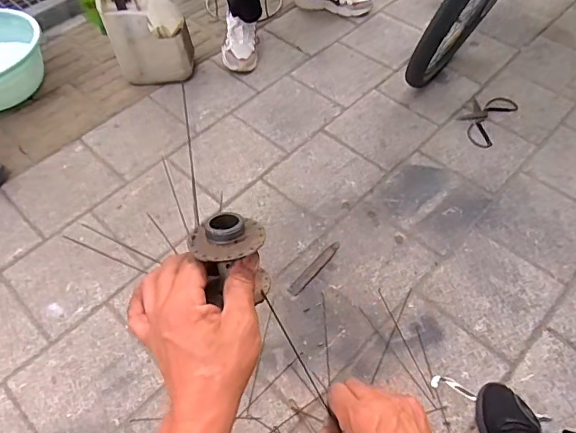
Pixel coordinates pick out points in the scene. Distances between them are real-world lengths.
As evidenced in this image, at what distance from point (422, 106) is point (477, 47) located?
334 mm

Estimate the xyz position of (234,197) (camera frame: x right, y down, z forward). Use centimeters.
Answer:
(-14.1, -5.0, 121.6)

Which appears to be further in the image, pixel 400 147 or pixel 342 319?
pixel 400 147

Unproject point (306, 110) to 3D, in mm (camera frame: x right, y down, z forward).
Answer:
(57, -319, 1388)

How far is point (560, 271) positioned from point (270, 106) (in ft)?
2.939

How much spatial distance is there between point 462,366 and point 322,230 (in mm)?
439

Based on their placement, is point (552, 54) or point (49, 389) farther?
point (552, 54)

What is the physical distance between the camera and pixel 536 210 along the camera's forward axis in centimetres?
117.4

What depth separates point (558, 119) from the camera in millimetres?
1335

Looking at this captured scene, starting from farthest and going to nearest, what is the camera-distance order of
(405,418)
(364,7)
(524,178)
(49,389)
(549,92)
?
(364,7) → (549,92) → (524,178) → (49,389) → (405,418)

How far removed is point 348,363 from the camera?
0.969 m

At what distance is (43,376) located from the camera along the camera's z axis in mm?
952

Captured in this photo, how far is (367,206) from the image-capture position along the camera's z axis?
1200 millimetres

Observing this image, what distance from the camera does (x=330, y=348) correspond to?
986 millimetres

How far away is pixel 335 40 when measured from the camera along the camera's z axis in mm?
1569

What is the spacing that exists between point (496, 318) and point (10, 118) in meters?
1.446

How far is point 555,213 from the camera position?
1.165m

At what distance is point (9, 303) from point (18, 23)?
0.867m

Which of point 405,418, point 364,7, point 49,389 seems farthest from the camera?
point 364,7

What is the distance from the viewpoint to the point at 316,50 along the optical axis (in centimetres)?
154.3

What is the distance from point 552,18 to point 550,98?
423 mm

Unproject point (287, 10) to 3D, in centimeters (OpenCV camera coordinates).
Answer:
(-0.1, -74.1, 166.3)

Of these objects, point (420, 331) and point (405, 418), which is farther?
point (420, 331)
